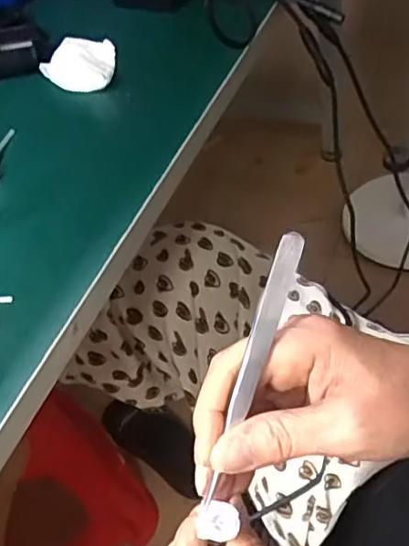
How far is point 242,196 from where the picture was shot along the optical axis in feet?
4.425

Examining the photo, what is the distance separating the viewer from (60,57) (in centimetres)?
51.2

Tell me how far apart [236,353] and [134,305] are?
1.093ft

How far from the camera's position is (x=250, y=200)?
135.2 cm

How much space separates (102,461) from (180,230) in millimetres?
461

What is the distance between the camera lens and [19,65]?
0.519m

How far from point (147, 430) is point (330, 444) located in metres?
0.792

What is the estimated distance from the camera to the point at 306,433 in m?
0.245

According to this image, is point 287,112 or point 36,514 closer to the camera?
point 36,514

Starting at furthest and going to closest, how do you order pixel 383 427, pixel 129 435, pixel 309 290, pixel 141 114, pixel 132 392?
1. pixel 129 435
2. pixel 132 392
3. pixel 309 290
4. pixel 141 114
5. pixel 383 427

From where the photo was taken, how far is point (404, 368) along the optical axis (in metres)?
0.256

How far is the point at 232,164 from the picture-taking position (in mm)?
1362

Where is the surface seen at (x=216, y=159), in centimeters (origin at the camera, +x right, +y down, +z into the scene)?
(2.8, -26.0, 135.5)

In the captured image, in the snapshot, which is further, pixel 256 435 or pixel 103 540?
pixel 103 540

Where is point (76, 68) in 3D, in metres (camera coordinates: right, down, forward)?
(-0.108, -0.172, 0.502)

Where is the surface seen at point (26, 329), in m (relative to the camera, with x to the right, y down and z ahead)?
(-0.101, 0.032, 0.333)

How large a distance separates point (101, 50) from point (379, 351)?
0.380m

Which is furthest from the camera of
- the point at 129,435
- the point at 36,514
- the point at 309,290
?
the point at 129,435

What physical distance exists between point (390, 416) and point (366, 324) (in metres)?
0.294

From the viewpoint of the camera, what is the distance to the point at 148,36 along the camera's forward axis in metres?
0.527

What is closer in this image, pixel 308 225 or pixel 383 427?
pixel 383 427

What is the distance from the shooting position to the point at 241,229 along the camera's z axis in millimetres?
1375

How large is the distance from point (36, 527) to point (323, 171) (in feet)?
3.098
